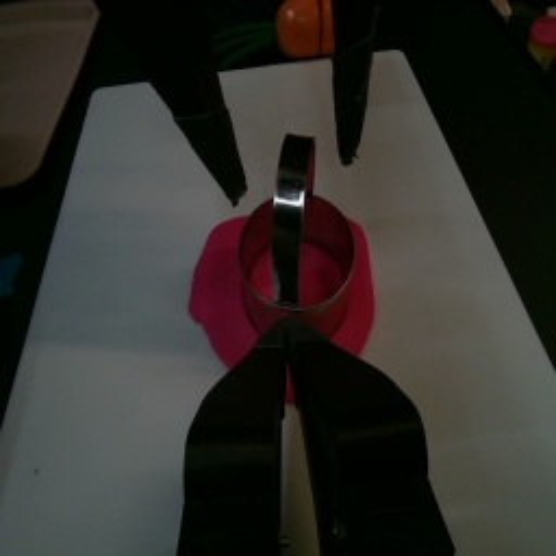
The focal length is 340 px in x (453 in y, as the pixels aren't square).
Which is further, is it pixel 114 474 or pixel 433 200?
pixel 433 200

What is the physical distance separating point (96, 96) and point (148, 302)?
174 mm

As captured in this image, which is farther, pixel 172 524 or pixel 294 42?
pixel 294 42

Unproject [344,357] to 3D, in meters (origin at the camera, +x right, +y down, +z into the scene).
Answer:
(0.020, 0.018, 0.102)

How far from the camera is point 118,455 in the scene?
158 mm

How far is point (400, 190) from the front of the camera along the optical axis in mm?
223

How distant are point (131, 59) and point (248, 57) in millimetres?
111

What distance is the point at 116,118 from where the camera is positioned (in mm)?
271

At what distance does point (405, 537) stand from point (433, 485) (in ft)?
0.323

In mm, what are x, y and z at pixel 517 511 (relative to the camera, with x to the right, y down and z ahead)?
(101, 73, 141)

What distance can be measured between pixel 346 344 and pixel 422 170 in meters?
0.120

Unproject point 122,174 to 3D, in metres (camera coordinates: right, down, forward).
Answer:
(-0.111, -0.056, 0.242)

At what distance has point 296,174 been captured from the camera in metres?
0.123

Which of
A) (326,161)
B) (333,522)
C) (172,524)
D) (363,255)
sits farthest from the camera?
(326,161)

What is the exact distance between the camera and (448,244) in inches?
7.99

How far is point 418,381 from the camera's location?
0.167 m

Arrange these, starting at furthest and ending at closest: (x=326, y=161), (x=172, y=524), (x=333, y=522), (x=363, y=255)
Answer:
(x=326, y=161) > (x=363, y=255) > (x=172, y=524) > (x=333, y=522)

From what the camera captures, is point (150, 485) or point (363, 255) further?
point (363, 255)

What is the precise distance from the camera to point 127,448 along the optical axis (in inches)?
6.28

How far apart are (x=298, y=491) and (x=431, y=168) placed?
18.0cm

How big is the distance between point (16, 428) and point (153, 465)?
2.87 inches

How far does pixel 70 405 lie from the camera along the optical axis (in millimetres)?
170

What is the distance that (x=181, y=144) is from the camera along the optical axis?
0.253m
